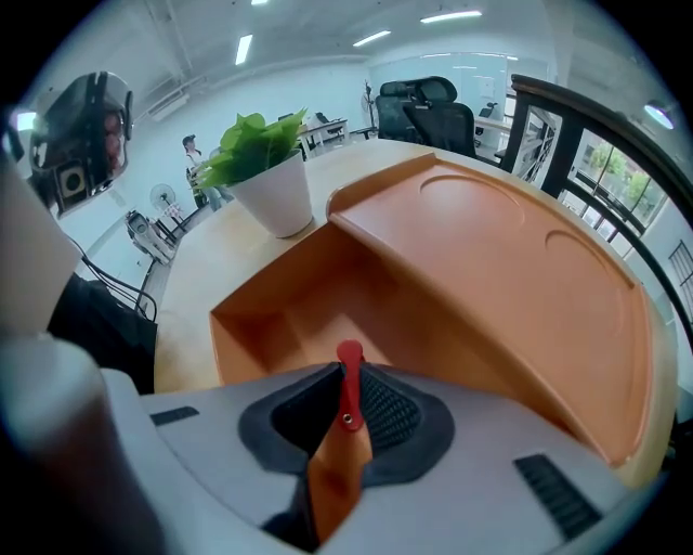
Query: Which is at a greater distance from the camera, the point at (366, 186) or the white pot? If it isn't there, say "missing".
Result: the white pot
Query: Looking at this photo, is the point at (413, 389) farther from the camera than the point at (413, 138)?
Result: no
Query: For this image, determine the depth of the point at (349, 263). Report lengths in centimeters.
Result: 16.7 cm
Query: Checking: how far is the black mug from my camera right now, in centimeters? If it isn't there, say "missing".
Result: missing
